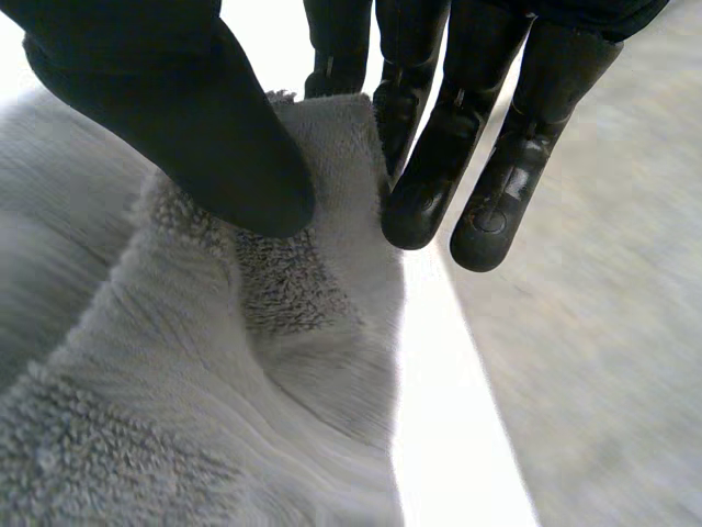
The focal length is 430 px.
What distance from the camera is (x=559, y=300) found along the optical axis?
0.610 metres

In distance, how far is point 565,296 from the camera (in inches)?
23.92

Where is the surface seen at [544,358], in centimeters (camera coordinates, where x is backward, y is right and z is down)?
(-58.9, 27.1, 13.5)

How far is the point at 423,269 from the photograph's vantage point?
0.660 metres

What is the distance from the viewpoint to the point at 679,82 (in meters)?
0.641

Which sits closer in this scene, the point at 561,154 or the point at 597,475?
the point at 597,475

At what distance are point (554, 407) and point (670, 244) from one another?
0.260m

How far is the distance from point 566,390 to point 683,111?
1.439ft

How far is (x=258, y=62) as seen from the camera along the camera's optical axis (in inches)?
21.69

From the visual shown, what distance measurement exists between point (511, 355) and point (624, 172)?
317mm

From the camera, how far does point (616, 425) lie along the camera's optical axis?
50.8cm

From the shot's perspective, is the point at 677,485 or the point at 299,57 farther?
the point at 299,57

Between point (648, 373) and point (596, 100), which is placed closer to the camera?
point (648, 373)

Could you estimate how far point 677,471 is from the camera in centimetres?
46.0

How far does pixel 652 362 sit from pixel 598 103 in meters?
0.433

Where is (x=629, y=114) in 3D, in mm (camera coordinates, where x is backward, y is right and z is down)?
(-669, 441, -227)

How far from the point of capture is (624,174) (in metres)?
0.632
